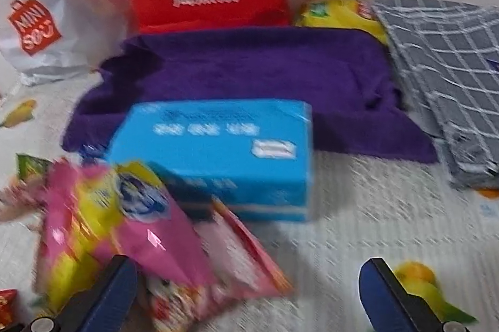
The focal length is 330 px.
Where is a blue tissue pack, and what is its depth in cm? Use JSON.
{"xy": [244, 153], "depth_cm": 22.3}
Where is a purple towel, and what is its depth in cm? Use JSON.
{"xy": [336, 71], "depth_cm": 38.2}
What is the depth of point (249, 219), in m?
0.251
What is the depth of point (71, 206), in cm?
18.3
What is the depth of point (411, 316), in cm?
7.6
